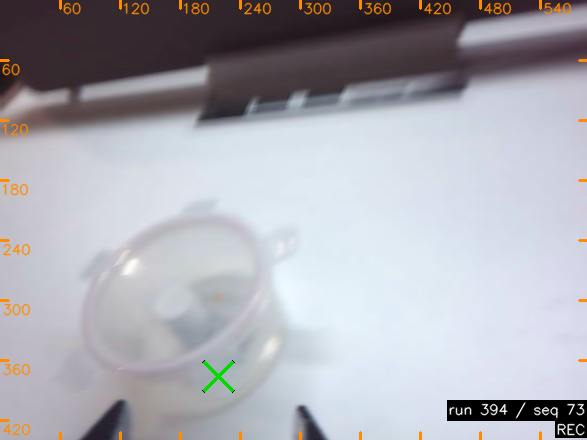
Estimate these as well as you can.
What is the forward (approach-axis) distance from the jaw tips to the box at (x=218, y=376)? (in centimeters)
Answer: 21.1
